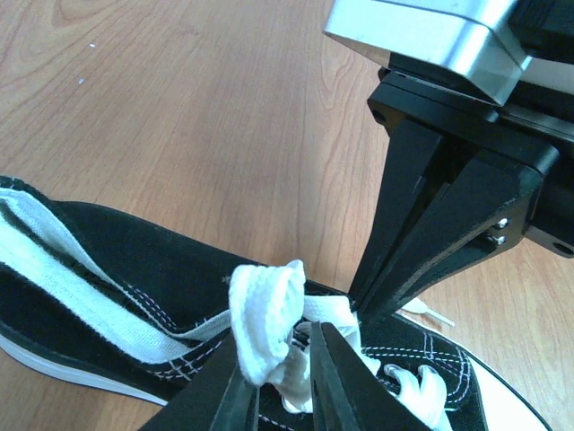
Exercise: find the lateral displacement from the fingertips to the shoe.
left by 55 mm
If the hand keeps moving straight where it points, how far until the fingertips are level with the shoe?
20 mm
